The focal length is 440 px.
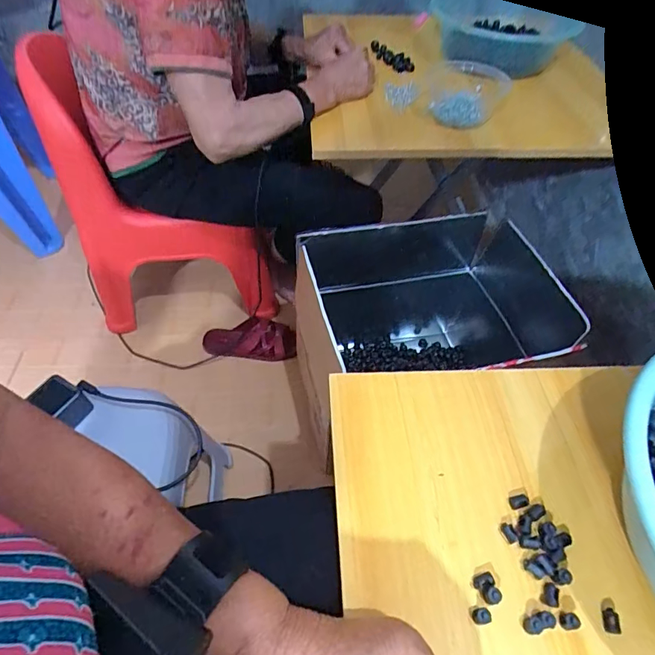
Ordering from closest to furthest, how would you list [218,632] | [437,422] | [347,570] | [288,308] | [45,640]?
[45,640] → [218,632] → [347,570] → [437,422] → [288,308]

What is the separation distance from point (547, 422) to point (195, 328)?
2.880 feet

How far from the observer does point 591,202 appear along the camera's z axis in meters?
0.96

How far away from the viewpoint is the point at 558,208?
1085 mm

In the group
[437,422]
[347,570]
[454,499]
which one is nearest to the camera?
[347,570]

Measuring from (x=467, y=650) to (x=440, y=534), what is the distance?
73 mm

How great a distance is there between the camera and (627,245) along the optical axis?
84.2cm

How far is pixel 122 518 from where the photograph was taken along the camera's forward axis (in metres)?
0.25

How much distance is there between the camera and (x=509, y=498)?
36.1 cm

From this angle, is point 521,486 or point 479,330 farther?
point 479,330

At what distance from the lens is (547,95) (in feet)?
3.11

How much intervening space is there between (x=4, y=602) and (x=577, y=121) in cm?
124.2

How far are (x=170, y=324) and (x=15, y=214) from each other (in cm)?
44.1

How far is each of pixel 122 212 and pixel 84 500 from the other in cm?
72.5

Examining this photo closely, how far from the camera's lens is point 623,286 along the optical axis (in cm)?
84.1

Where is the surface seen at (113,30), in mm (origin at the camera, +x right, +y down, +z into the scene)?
(-270, -374, 555)

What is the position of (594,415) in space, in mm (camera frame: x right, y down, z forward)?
(254, 83, 417)

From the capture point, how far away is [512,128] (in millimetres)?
1006

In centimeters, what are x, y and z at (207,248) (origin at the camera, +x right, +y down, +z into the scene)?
(-25.4, -16.7, 93.1)

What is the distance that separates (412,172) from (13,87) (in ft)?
3.32

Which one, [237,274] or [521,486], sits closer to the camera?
[521,486]

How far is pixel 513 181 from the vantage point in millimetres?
1303

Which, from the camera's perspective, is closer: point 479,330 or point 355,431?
point 355,431
